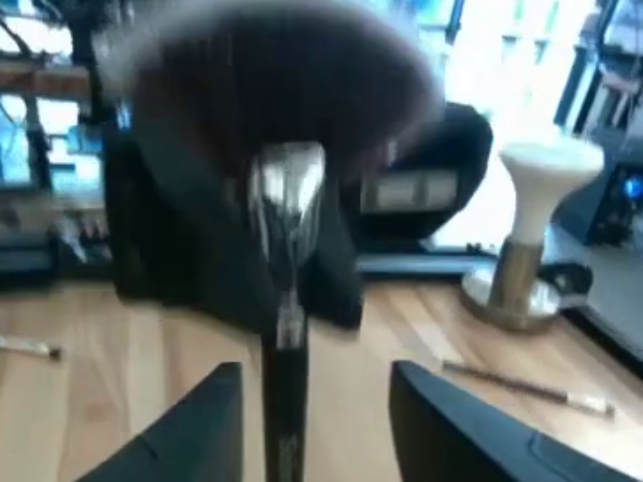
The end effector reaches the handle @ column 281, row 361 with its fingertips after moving 0.9 cm left, 0.3 cm up and 0.7 cm forward.
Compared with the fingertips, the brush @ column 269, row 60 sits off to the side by 1.1 cm left.
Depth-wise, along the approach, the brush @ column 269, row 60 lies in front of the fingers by 1.6 cm.
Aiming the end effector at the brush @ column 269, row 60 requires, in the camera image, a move up.
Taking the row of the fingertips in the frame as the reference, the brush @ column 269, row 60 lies above it.
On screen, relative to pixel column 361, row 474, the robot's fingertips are higher.
